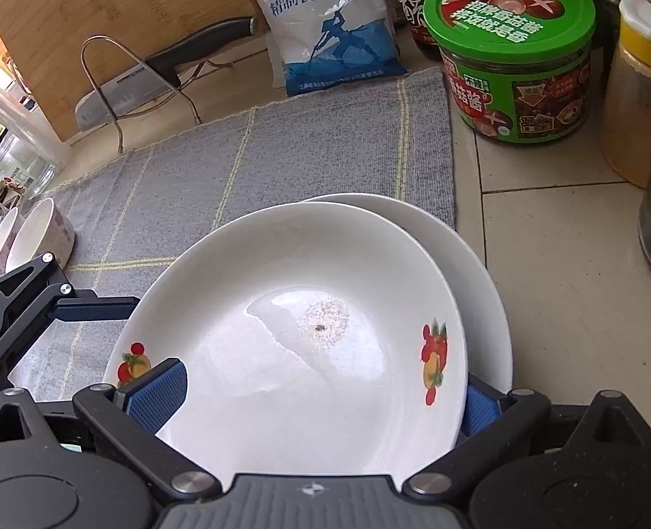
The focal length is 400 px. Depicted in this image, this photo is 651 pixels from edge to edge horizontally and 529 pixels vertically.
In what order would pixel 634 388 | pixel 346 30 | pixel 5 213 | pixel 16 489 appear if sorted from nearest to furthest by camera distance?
pixel 16 489
pixel 634 388
pixel 346 30
pixel 5 213

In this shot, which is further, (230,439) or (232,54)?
(232,54)

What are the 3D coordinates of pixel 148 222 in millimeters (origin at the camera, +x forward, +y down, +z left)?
(356, -40, 167)

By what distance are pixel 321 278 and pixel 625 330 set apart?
150mm

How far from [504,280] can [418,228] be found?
0.066 metres

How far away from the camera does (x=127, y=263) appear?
1.118ft

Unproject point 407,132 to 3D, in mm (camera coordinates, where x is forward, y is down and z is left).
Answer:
(266, -92, -57)

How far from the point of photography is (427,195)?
0.770 ft

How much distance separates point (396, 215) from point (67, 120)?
508 mm

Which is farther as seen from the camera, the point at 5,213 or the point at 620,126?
the point at 5,213

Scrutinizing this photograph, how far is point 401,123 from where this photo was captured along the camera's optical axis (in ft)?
0.900

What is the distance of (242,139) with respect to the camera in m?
0.350

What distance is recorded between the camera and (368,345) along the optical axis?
157mm

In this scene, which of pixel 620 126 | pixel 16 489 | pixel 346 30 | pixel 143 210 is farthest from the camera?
pixel 143 210

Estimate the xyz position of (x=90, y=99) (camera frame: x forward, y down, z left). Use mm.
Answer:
(408, -207, 289)

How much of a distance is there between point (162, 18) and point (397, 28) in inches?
9.36

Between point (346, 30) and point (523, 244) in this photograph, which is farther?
point (346, 30)

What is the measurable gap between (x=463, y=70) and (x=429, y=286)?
140mm

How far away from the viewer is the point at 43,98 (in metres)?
0.426

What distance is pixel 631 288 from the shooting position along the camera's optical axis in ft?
0.523

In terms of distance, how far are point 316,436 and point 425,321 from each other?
62mm

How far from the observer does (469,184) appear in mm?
229

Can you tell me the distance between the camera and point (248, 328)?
183mm
